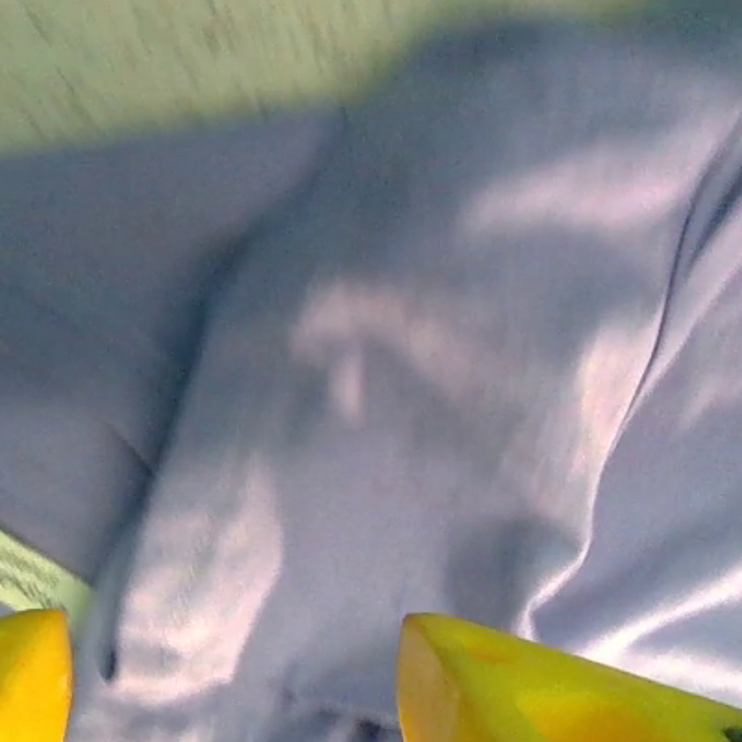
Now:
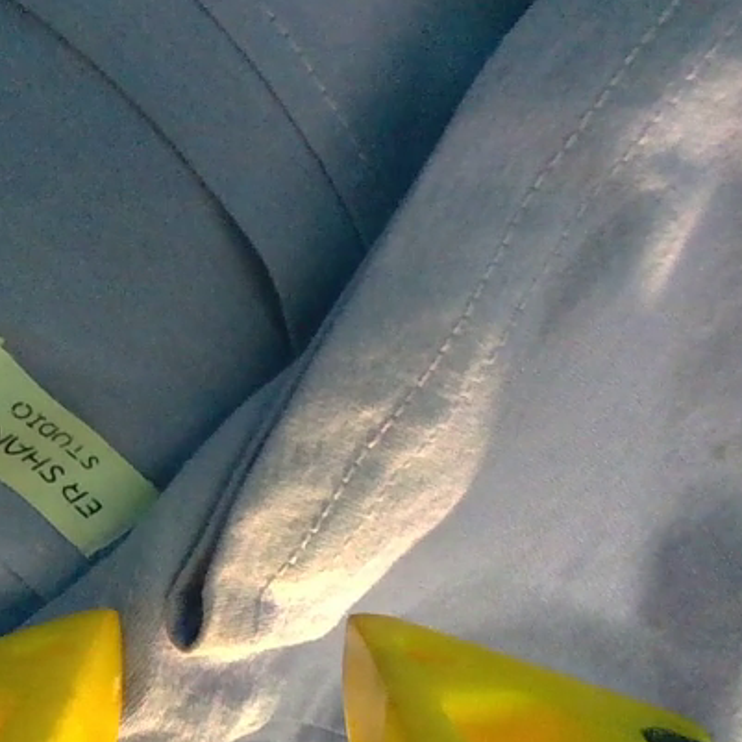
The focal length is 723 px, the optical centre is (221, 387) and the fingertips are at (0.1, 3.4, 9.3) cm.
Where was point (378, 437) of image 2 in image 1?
[203, 529]
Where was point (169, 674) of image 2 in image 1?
[110, 706]
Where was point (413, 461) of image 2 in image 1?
[237, 541]
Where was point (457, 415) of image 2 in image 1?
[254, 506]
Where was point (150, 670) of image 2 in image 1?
[94, 703]
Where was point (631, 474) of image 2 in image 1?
[406, 526]
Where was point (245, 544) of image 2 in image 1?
[139, 610]
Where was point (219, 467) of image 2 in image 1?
[116, 565]
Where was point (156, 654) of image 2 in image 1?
[96, 690]
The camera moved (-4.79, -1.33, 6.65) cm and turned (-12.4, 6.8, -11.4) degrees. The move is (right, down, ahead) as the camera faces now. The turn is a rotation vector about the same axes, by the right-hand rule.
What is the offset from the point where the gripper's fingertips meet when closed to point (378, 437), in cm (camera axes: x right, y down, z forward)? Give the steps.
In image 1: (203, 529)
Lens distortion: small
Corrected for the turn = (203, 529) rotated by (12.4, -6.8, 11.4) degrees = (106, 357)
Disparity in x = 106 − 378 = -272 px
Pixels from centre = 106 − 221 = -115 px
Depth = (focal length × move right − pixels from centre × move ahead) / disparity = (723 × (-4.79) − (-115) × 6.65) / (-272) = (-3463.17 − (-764.75)) / (-272) = -2698.42 / (-272) = 9.9 cm
Right of the camera = (x − centre x) × depth / focal length = (378 − 221) × 9.9 / 723 = 2.1 cm
Down from the camera = (y − centre y) × depth / focal length = (437 − 387) × 9.9 / 723 = 0.7 cm
From the fingertips = (right, down, depth) − fingertips = (2.1, 0.7, 9.9) − (0.1, 3.4, 9.3) = (2.0, -2.7, 0.6) cm
Is that point where the fingertips would close? no
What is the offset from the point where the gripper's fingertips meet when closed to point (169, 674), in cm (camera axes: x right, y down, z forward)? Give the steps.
In image 1: (110, 706)
Lens distortion: small
Corrected for the turn = (110, 706) rotated by (12.4, -6.8, 11.4) degrees = (-14, 505)
Disparity in x = -14 − 169 = -183 px
Pixels from centre = -14 − 221 = -235 px
Depth = (focal length × move right − pixels from centre × move ahead) / disparity = (723 × (-4.79) − (-235) × 6.65) / (-183) = (-3463.17 − (-1562.75)) / (-183) = -1900.42 / (-183) = 10.4 cm
Right of the camera = (x − centre x) × depth / focal length = (169 − 221) × 10.4 / 723 = -0.7 cm
Down from the camera = (y − centre y) × depth / focal length = (674 − 387) × 10.4 / 723 = 4.1 cm
From the fingertips = (right, down, depth) − fingertips = (-0.7, 4.1, 10.4) − (0.1, 3.4, 9.3) = (-0.8, 0.7, 1.1) cm
Is that point where the fingertips would close? maybe
